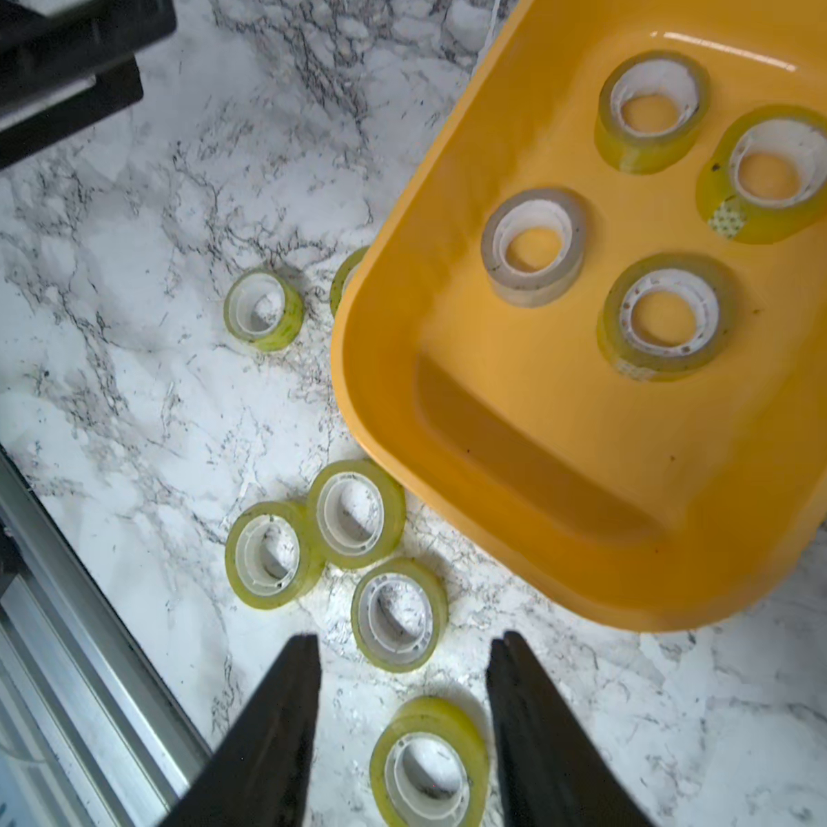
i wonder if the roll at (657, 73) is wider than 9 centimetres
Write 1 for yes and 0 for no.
0
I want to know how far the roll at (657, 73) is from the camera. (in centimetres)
20.9 centimetres
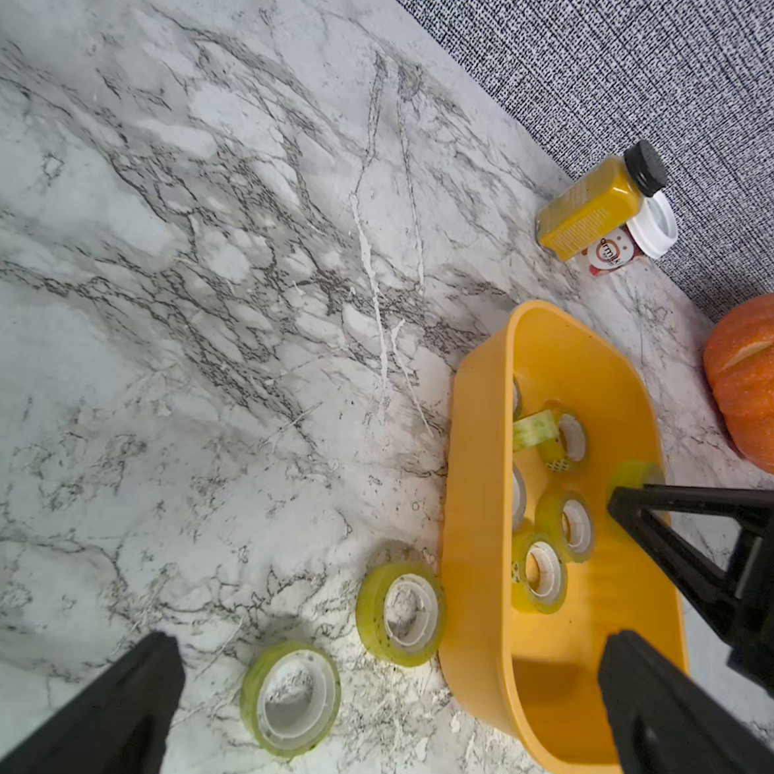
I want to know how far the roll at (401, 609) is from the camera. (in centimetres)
24.1 centimetres
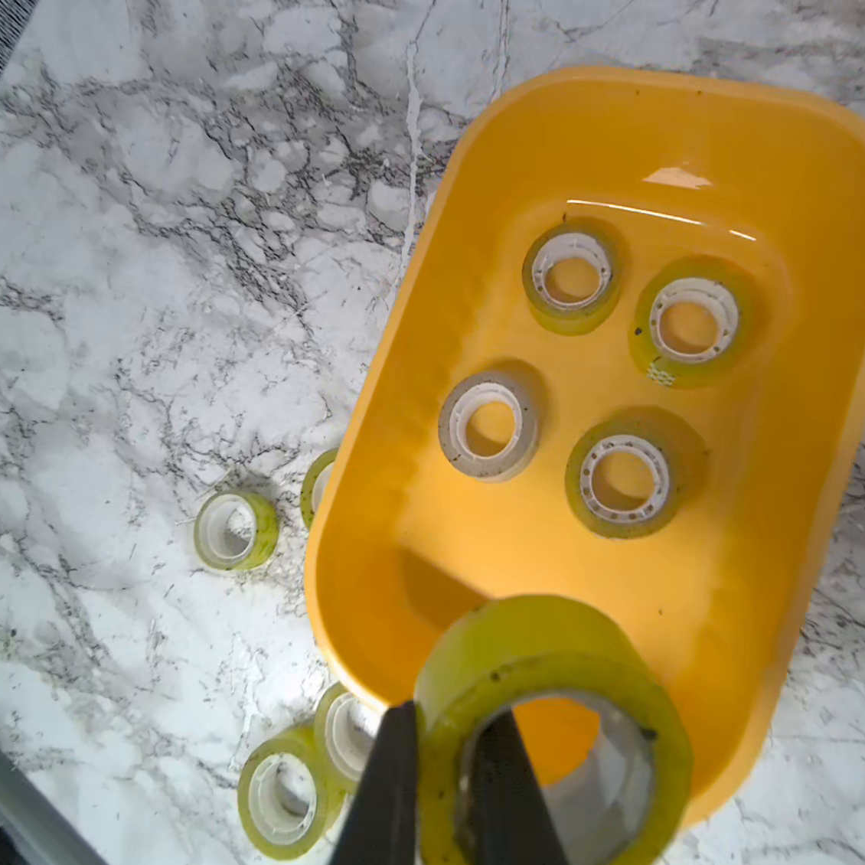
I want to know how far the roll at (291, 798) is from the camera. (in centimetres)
25.5 centimetres
